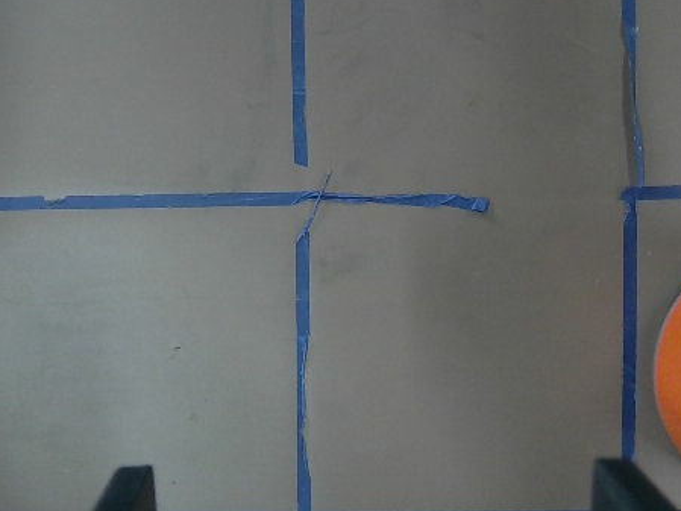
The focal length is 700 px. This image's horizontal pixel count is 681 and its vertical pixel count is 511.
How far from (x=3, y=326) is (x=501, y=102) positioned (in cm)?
40.1

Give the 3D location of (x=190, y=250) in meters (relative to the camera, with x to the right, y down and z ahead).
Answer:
(-0.110, -0.003, 0.514)

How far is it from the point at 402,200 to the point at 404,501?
222 mm

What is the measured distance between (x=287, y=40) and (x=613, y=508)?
42.7 cm

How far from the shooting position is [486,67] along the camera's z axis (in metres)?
0.51

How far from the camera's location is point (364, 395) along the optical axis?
20.64 inches

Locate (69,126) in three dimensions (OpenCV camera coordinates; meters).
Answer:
(-0.199, -0.094, 0.506)

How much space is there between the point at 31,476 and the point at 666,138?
1.736ft

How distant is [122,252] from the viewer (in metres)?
0.51

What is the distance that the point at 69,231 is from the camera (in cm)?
51.2

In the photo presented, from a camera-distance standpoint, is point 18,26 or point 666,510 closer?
point 666,510

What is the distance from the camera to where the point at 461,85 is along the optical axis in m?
0.51

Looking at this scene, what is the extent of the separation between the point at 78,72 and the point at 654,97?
16.43 inches

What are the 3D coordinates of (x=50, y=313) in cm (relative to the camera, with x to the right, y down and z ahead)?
(-21.5, 4.3, 51.7)

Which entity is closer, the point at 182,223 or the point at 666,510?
the point at 666,510

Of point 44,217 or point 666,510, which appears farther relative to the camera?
point 44,217

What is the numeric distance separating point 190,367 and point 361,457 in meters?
0.14

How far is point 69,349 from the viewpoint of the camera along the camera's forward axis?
0.52 meters

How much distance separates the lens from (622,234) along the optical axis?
51.6cm

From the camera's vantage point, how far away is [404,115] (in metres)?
0.51

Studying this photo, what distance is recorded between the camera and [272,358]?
20.53 inches
